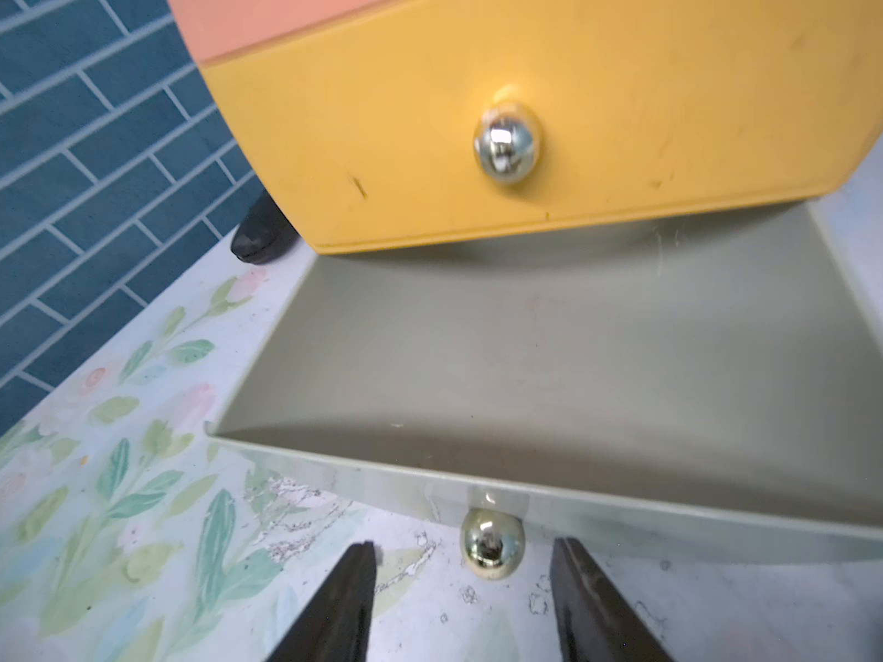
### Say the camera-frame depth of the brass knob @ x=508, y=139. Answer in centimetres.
12 centimetres.

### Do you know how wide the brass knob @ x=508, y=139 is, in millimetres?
23 millimetres.

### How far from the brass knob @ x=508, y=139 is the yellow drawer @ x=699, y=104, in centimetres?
6 centimetres.

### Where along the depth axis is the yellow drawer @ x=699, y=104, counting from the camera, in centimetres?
11 centimetres.

